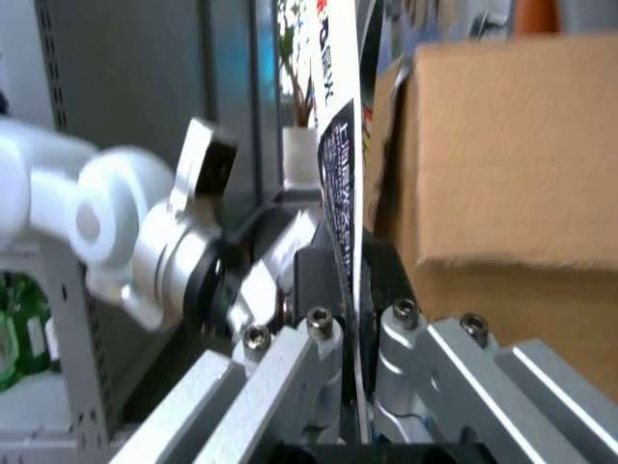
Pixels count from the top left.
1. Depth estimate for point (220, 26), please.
1.263 m
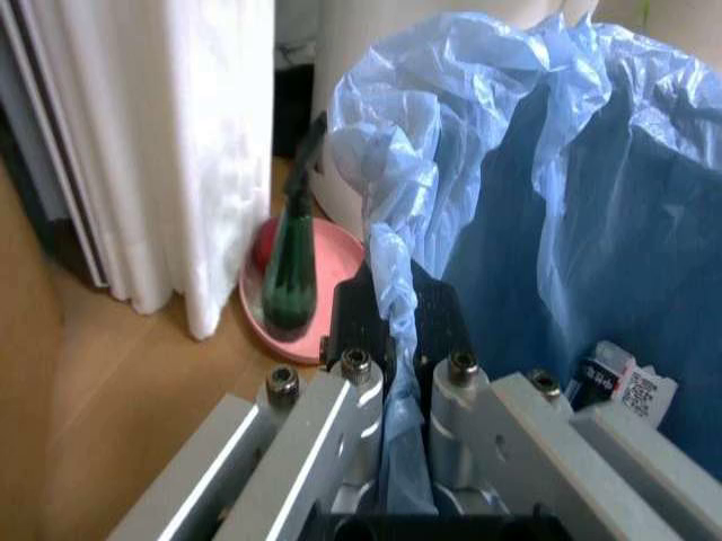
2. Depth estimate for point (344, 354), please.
0.096 m
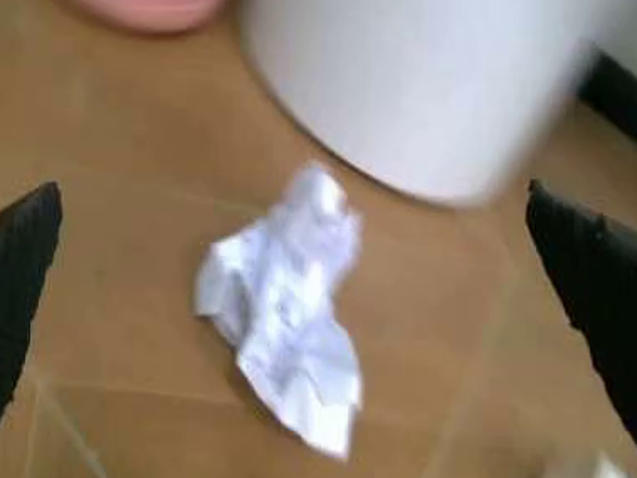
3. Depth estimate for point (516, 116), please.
0.487 m
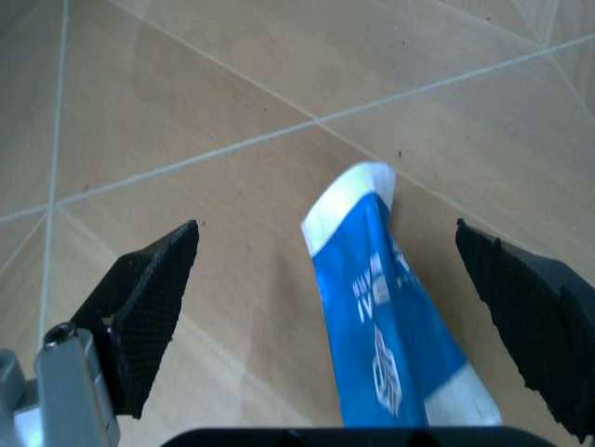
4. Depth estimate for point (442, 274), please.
0.190 m
